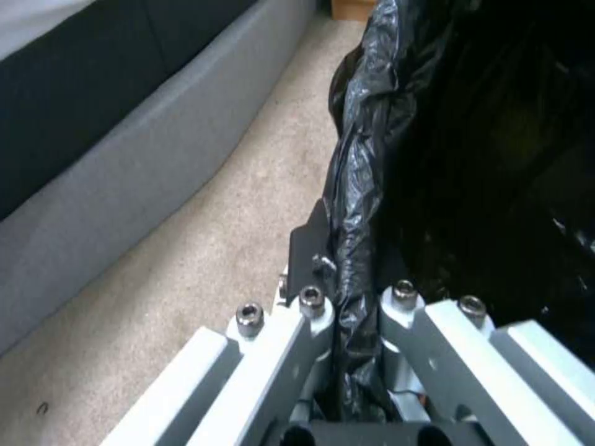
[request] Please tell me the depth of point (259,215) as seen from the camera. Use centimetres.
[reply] 60.2
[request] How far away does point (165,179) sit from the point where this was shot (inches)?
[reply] 23.5
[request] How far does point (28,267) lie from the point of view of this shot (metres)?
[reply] 0.474
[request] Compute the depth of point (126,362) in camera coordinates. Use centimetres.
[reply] 46.9
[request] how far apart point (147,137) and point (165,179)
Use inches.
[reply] 3.1
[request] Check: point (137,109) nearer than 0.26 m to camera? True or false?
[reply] False
